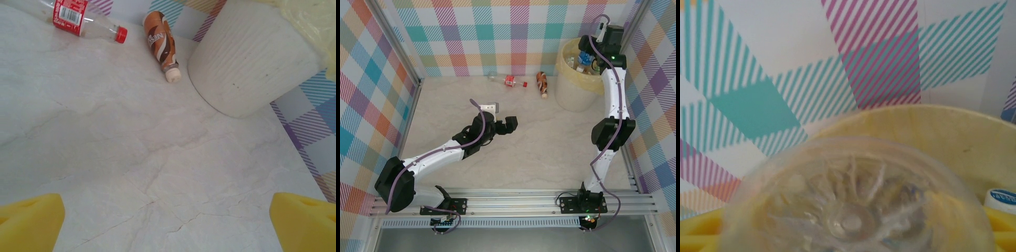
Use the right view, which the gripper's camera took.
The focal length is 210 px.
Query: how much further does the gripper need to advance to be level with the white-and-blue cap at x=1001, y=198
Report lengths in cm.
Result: 8.3
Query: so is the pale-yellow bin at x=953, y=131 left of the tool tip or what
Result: No
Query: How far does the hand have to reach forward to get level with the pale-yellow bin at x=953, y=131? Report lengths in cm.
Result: 11.4
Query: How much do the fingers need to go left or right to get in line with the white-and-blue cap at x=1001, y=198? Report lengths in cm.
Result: 15.3 to the right
